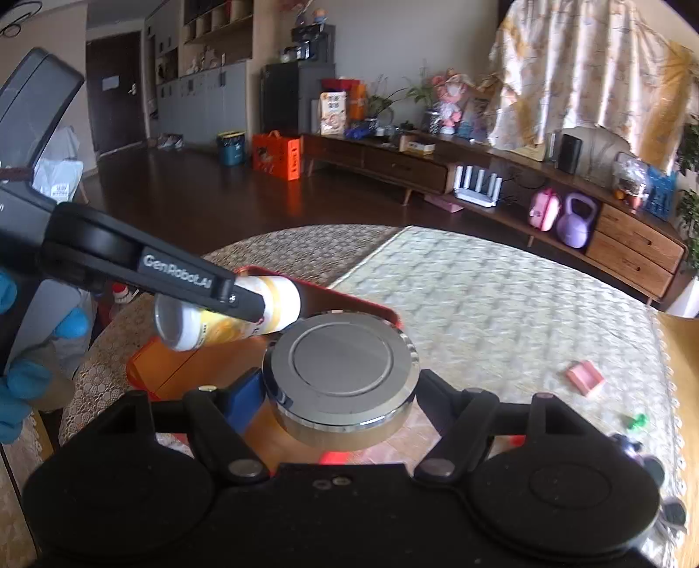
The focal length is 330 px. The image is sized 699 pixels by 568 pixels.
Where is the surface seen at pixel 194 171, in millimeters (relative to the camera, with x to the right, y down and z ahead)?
(-1335, -1141, 2567)

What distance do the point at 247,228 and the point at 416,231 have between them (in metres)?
1.297

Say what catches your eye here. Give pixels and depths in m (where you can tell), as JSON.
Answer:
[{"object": "round silver metal tin", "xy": [341, 367], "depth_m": 0.116}, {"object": "red box", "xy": [350, 302]}]

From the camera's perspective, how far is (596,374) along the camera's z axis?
0.969 ft

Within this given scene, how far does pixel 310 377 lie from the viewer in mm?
112

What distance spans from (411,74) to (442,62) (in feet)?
0.800

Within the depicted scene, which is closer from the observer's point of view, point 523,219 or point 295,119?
point 523,219

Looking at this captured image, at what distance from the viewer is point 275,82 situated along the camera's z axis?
208.0 cm

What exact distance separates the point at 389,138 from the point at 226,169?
1.461 m

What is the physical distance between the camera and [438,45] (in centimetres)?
149.9

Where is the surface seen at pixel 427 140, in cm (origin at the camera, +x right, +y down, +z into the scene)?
(50.1, -93.3, 171.5)

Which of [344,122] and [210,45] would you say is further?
[210,45]

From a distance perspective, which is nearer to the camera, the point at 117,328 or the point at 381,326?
the point at 381,326

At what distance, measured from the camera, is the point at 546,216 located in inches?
53.26

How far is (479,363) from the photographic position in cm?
32.6

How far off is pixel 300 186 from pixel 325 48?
116.3cm

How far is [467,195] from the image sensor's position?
1678mm

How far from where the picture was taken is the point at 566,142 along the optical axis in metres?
1.279
